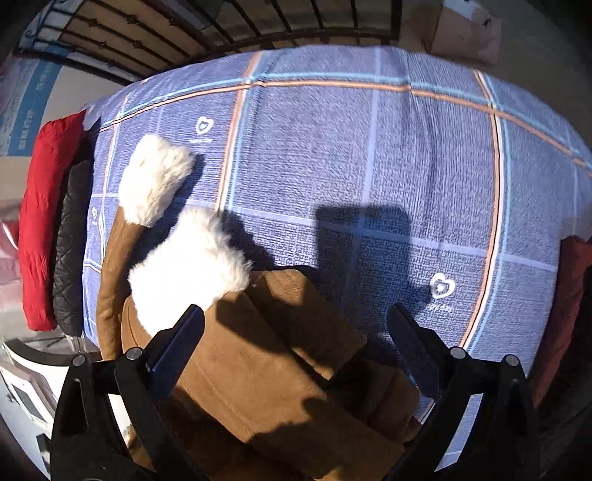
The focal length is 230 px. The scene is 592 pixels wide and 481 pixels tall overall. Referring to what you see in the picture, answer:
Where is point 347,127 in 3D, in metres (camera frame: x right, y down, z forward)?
(0.054, -0.117, 0.212)

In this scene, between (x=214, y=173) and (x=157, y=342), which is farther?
(x=214, y=173)

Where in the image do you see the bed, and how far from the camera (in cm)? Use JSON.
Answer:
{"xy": [370, 167], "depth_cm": 20.9}

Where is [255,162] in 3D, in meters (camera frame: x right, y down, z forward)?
(-0.046, -0.087, 0.244)

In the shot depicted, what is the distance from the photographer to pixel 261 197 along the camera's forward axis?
246 mm

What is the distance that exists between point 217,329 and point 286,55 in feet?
1.057

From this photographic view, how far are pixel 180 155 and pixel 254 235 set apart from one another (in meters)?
0.136

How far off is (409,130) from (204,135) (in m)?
0.248

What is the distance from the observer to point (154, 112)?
0.921 feet

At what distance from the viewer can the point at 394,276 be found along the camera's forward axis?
0.211 metres

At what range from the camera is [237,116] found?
9.64 inches

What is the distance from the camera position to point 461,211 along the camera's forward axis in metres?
0.184

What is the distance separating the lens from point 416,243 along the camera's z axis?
0.202m

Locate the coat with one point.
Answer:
(266, 377)

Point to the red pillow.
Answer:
(44, 222)

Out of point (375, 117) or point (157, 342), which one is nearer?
point (157, 342)

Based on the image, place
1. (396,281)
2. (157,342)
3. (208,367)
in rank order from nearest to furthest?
(157,342)
(208,367)
(396,281)

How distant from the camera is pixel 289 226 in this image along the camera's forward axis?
0.782 ft

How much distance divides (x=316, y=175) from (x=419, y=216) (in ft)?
0.368

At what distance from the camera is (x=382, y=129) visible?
20.1 centimetres
